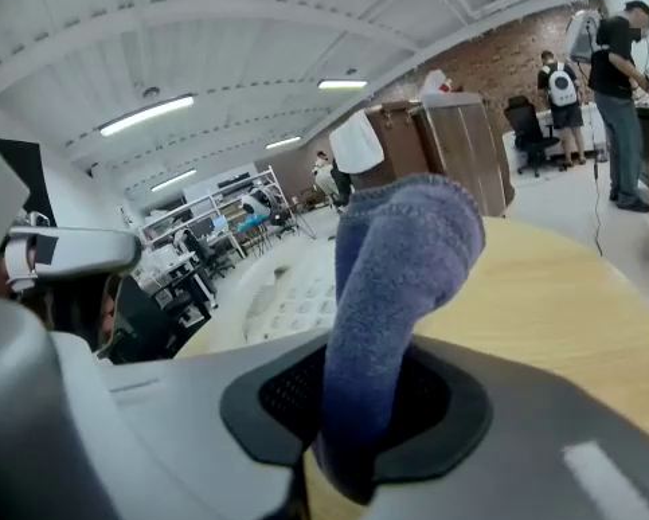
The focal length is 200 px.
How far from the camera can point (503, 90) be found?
1.730 meters

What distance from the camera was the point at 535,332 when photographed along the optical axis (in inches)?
3.85

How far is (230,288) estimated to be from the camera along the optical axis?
10.090 feet

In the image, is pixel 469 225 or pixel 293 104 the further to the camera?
pixel 293 104

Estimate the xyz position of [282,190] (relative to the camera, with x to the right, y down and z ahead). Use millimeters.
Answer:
(-1123, -1787, 5106)

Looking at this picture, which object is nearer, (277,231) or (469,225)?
(469,225)

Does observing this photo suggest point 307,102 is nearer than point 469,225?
No

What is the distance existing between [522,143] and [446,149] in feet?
8.024

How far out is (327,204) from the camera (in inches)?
211.18

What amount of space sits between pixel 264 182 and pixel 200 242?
214.2 cm

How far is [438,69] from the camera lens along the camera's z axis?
2.318 metres

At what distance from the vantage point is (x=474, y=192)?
35.67 inches

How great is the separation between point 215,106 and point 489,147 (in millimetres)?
4016

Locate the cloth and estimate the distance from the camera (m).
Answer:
(395, 282), 0.060 m

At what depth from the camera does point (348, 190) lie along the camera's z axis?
301.8cm

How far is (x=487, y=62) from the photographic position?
163.9 cm

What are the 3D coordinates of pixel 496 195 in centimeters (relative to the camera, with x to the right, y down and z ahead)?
(115.4, -41.1, 101.8)

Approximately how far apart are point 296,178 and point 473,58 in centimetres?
477.1
